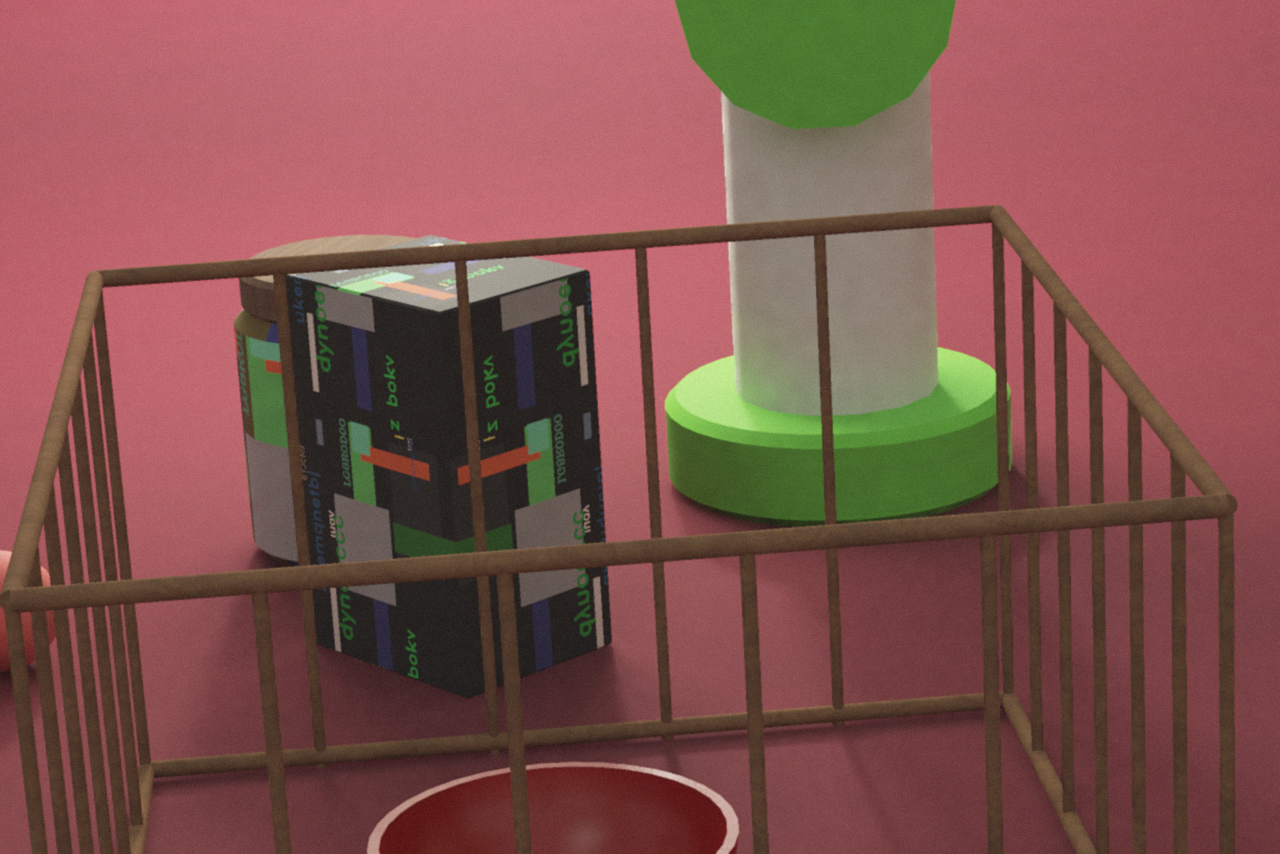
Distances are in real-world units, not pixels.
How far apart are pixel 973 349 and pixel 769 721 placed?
42.1 centimetres

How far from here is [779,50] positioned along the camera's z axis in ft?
3.943

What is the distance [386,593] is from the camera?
112.2cm

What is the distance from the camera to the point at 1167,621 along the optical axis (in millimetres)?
1137

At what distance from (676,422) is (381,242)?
127 millimetres

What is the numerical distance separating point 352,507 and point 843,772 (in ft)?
0.640

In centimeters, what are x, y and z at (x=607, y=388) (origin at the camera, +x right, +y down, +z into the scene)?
(-1.3, -1.6, 142.7)

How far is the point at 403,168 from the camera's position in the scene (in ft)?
6.028

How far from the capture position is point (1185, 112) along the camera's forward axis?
73.44 inches

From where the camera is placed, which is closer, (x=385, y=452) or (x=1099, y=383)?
(x=1099, y=383)

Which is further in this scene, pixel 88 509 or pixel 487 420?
pixel 487 420

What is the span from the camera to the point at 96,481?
0.977m

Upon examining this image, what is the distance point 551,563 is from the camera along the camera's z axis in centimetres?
75.0

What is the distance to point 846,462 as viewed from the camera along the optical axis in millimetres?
1233

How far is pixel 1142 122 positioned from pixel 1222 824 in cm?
110.2

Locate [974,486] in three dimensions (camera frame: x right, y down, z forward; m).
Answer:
(0.121, 0.022, 1.257)

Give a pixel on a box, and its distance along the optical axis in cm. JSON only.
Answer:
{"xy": [418, 459], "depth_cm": 109.2}
